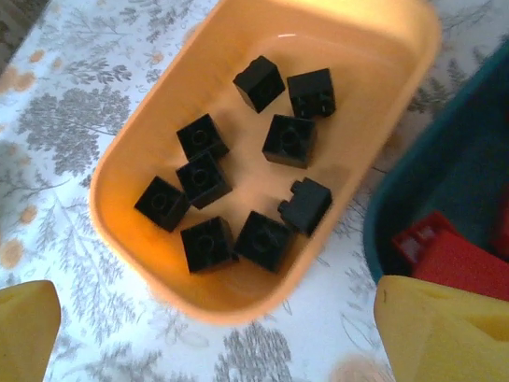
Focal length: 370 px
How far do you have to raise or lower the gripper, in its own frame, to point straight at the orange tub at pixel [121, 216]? Move 0.081 m down.
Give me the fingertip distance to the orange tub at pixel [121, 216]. About 0.190 m straight-line.
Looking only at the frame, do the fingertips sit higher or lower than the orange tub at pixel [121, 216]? The fingertips are lower in the frame.
